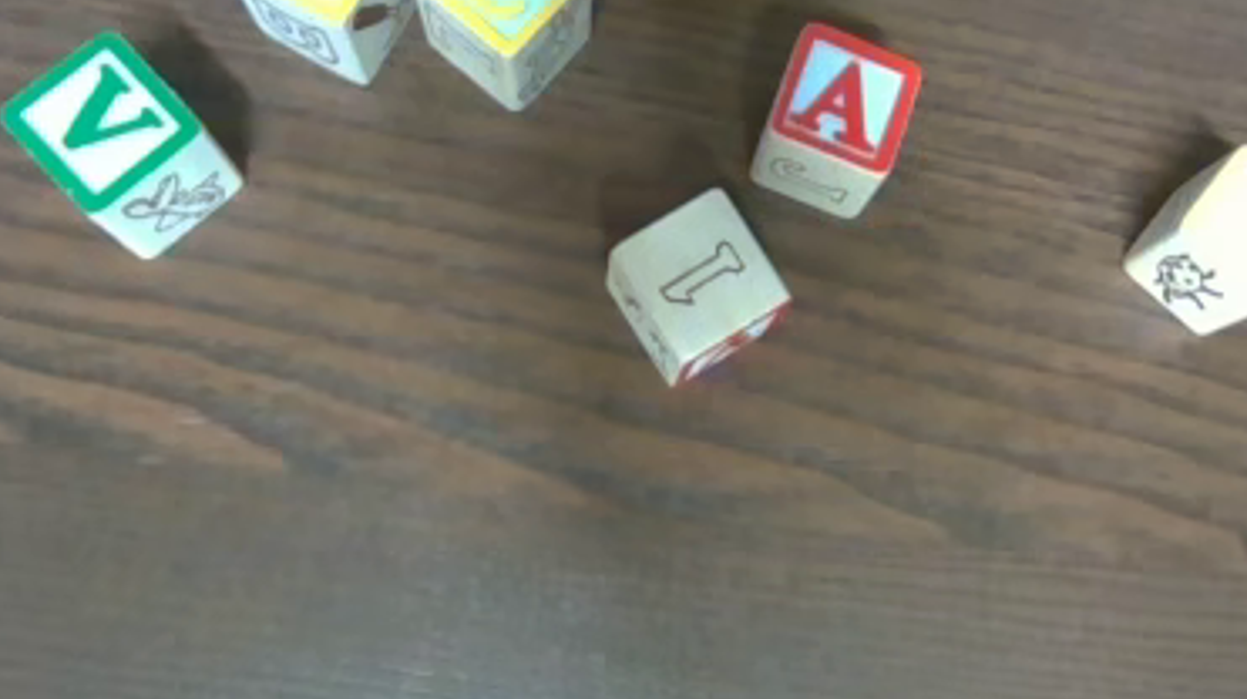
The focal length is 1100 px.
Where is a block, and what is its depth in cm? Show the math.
Position in the image: (102, 126)
Opposite edges: (70, 197), (176, 99)
Size in the image = sqrt((176 - 70)^2 + (197 - 99)^2) = 144 px
Actual size: about 3.0 cm
Depth = focal length * actual size / size in the image = 1100 * 3.0 / 144 = 22.9 cm
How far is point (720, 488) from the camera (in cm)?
26.7
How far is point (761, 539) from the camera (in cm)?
26.8
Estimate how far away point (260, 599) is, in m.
0.252
